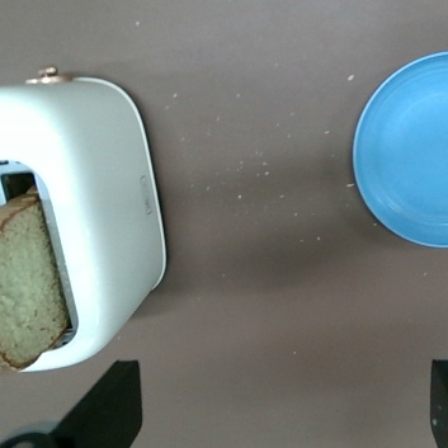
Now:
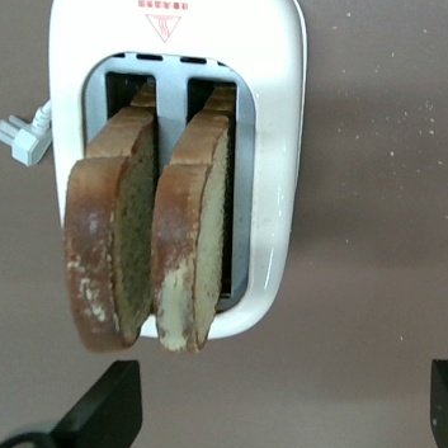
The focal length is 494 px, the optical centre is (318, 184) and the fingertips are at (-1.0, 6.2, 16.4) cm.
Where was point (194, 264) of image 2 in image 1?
out of view
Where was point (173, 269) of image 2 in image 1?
out of view
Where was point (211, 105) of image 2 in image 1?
[30, 190]
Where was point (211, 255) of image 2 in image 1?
[30, 299]
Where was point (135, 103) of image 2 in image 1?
out of view
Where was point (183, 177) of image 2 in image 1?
out of view
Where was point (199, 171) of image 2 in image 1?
out of view
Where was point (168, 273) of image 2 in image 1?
out of view
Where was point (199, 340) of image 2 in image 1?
[13, 360]
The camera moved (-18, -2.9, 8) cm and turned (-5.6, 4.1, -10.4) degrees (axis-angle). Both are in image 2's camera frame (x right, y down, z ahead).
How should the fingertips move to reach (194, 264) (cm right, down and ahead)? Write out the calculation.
Match in image 1: out of view, so can't triangulate
Estimated depth ≈ 20.1 cm
Right of the camera = (x − centre x) × depth ÷ focal length = (194 − 318) × 20.1 ÷ 494 = -5.0 cm
Down from the camera = (y − centre y) × depth ÷ focal length = (264 − 184) × 20.1 ÷ 494 = 3.3 cm
From the fingertips = (right, down, depth) − fingertips = (-5.0, 3.3, 20.1) − (-1.0, 6.2, 16.4) = (-4.0, -2.9, 3.7) cm
Between the fingers? no
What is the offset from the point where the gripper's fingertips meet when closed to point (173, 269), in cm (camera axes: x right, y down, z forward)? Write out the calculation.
Match in image 1: out of view, so can't triangulate
Estimated depth ≈ 19.8 cm
Right of the camera = (x − centre x) × depth ÷ focal length = (173 − 318) × 19.8 ÷ 494 = -5.8 cm
Down from the camera = (y − centre y) × depth ÷ focal length = (269 − 184) × 19.8 ÷ 494 = 3.4 cm
From the fingertips = (right, down, depth) − fingertips = (-5.8, 3.4, 19.8) − (-1.0, 6.2, 16.4) = (-4.8, -2.8, 3.4) cm
Between the fingers? no
